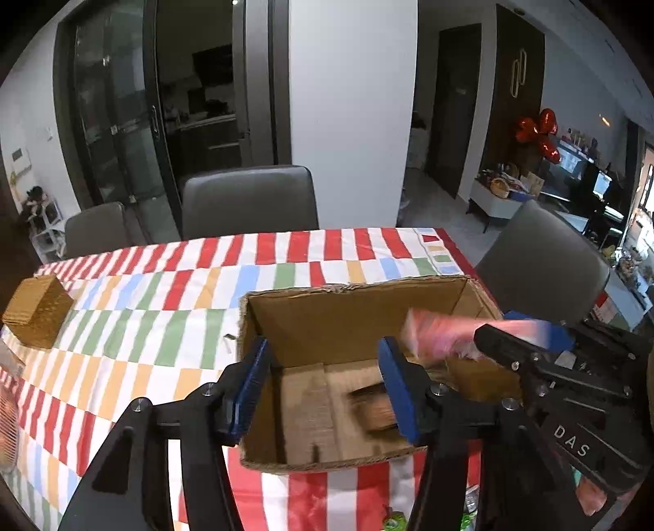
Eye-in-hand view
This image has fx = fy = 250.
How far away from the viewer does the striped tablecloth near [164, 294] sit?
about 41.0 cm
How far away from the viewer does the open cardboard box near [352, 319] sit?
about 24.9 cm
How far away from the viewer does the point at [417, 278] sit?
about 22.8 cm
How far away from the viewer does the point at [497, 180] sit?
about 165.9 cm
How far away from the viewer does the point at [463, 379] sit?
about 24.1 cm
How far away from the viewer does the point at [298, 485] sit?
about 20.4 cm
